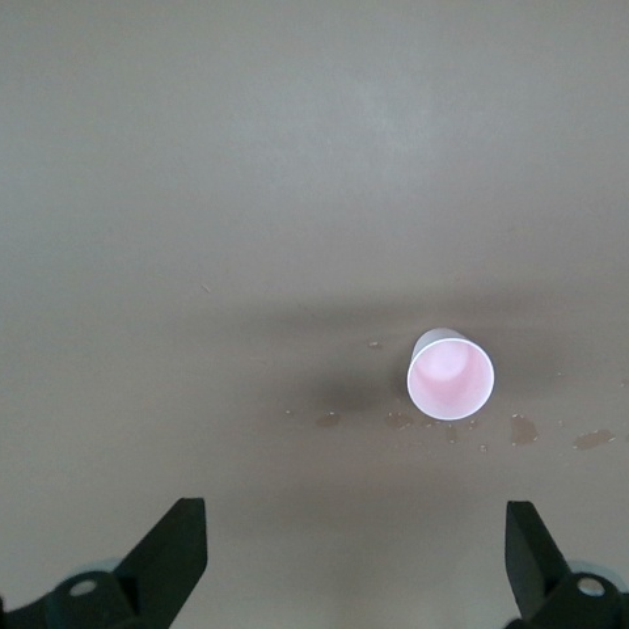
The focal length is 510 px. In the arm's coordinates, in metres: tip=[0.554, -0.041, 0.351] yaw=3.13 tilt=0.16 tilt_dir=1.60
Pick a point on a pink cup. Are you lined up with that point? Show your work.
Pink cup: pixel (452, 372)
Where the gripper would land: (377, 295)
Error right in the picture ≈ 0.075 m
Error up in the picture ≈ -0.083 m
Picture right, in the arm's axes = (cos(yaw), sin(yaw)) = (cos(3.13), sin(3.13)) = (-1.000, 0.012)
Picture up, in the arm's axes = (-sin(yaw), cos(yaw)) = (-0.012, -1.000)
Move = error right * picture right + error up * picture up = 0.075 * (-1.000, 0.012) + (-0.083) * (-0.012, -1.000) = (-0.074, 0.084) m
Goal = tip + move = (0.554, -0.041) + (-0.074, 0.084) = (0.480, 0.043) m
Distance to move = sqrt((-0.074)^2 + 0.084^2) = 0.112 m
Lined up (within 0.02 m)? 0.112 >= 0.02, so no
